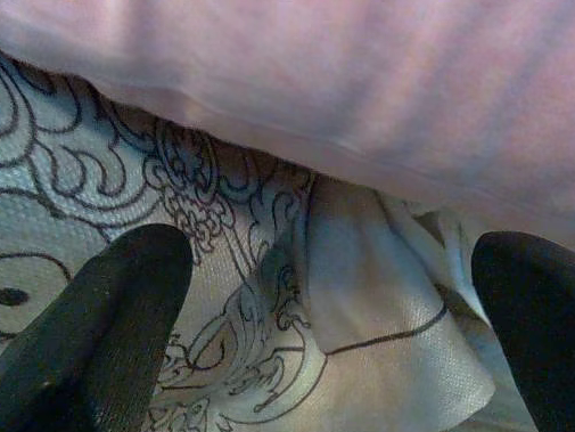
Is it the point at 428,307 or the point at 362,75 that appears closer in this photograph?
the point at 362,75

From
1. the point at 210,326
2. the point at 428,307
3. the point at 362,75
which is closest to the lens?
the point at 362,75

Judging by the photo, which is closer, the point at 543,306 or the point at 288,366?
the point at 543,306

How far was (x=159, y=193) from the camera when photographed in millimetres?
138

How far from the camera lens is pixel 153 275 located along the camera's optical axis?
8.3cm

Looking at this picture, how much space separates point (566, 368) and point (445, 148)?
1.80 inches

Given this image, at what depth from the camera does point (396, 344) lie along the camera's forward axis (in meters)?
0.231

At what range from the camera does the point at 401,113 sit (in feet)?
0.297

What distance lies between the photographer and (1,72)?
106 mm

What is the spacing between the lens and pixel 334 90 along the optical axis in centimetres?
8.9

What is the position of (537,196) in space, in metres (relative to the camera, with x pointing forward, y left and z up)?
(0.101, -0.056, 0.004)

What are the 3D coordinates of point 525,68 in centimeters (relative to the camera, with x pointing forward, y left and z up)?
(7.9, -4.2, 2.6)

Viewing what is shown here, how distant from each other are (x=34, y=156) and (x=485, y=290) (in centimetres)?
10.7

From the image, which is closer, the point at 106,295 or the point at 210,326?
the point at 106,295

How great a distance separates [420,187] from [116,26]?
75 mm

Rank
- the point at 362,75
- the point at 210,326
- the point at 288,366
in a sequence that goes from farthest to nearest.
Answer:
the point at 288,366 → the point at 210,326 → the point at 362,75

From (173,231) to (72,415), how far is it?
0.149 feet

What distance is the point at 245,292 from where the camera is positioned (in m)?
0.187

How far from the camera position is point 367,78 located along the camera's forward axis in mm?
86

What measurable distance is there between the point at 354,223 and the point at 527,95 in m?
0.139

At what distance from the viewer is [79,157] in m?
0.118

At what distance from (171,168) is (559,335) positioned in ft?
0.360

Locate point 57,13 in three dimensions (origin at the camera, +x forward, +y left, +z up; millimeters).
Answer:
(87, 44, 39)
